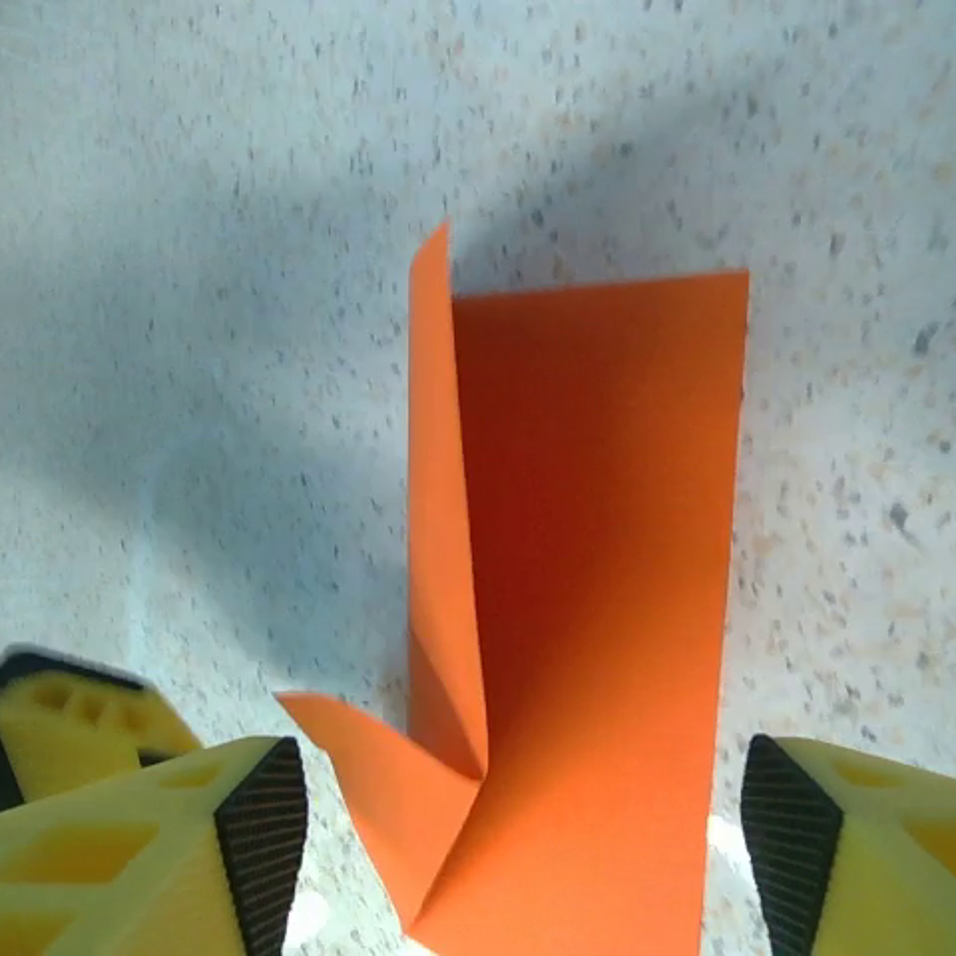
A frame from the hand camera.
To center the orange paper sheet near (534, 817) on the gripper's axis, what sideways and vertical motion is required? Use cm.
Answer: right: 0.4 and down: 9.2
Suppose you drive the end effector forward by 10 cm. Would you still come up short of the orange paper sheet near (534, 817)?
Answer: nope
